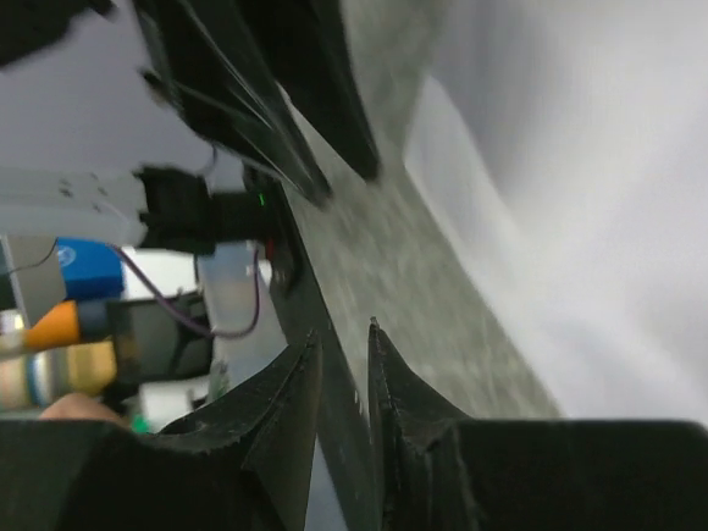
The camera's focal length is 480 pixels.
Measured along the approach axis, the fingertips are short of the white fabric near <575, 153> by 8.5 cm.
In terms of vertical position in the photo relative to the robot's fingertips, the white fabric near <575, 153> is further up.
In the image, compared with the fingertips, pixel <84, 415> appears lower.
